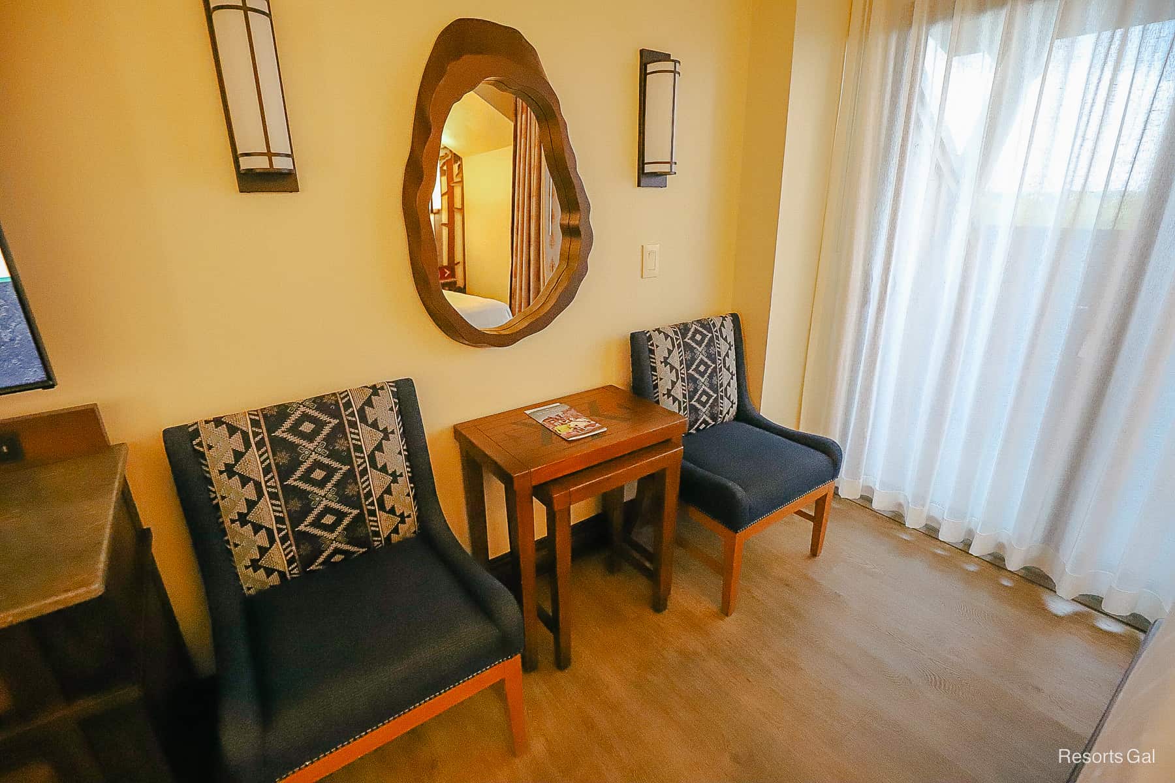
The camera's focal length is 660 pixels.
- Could you tell me the width of the irregular wooden mirror frame at (x=434, y=106)? A rough figure will do. Reply in plain English.
- Around 0.5 metres across.
- How much does the chair seat cushion at (x=747, y=472) measure along its longest side? A rough figure will do. Reply in plain English.
- I'd put the chair seat cushion at (x=747, y=472) at 0.5 metres.
- Give me the longest visible dimension of the dark upholstered chair at (x=732, y=440). A rough figure will do. Reply in plain English.
- 0.9 metres, roughly.
- So how far away from us is the chair seat cushion at (x=747, y=472) in this picture? A rough figure will do. Reply in plain English.
- Estimated at 2.1 metres.
- Tell me if the wall mirror at (x=491, y=190) would slide into a 0.2 metres opening without touching the sides.
- No
- What's the real length of the wall mirror at (x=491, y=190), longest dimension? A rough figure will do. Reply in plain English.
- Roughly 1.0 metres.
- Give me the longest visible dimension of the irregular wooden mirror frame at (x=434, y=106). A rough figure will do. Reply in plain English.
- I'd put the irregular wooden mirror frame at (x=434, y=106) at 0.9 metres.
